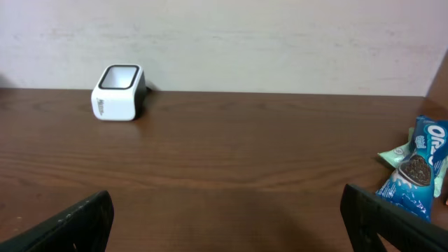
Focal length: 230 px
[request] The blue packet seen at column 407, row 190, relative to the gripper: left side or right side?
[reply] Should be right.
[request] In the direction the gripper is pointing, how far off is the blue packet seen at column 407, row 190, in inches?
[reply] Roughly 6.0 in ahead of the tips.
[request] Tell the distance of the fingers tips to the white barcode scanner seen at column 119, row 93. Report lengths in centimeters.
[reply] The white barcode scanner seen at column 119, row 93 is 42.2 cm away.
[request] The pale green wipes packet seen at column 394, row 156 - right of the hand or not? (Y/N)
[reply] Y
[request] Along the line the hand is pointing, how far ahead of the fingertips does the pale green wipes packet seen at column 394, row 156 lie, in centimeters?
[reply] Approx. 22.8 cm.
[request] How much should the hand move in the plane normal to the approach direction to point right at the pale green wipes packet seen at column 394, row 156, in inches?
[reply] In the end effector's frame, pointing the fingers straight at the pale green wipes packet seen at column 394, row 156 calls for a shift of 10.5 in to the right and 4.7 in down.
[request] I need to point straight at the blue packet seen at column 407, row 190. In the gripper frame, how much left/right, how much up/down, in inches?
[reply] In the tool frame, pointing the fingers straight at the blue packet seen at column 407, row 190 calls for a shift of 9.1 in to the right and 4.7 in down.
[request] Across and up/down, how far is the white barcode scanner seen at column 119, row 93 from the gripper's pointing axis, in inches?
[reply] The sideways and vertical offset from the gripper's axis to the white barcode scanner seen at column 119, row 93 is 8.1 in to the left and 2.3 in down.
